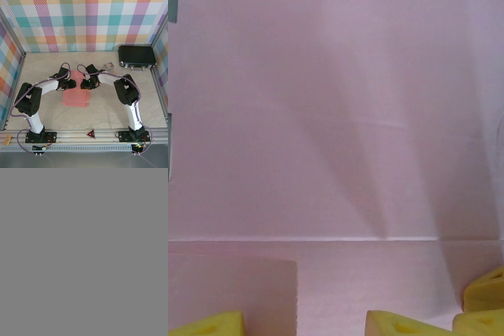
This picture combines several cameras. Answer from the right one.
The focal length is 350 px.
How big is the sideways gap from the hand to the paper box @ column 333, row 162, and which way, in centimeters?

Right 1.1 centimeters.

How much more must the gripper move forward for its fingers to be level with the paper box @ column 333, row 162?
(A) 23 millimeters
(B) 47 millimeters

B

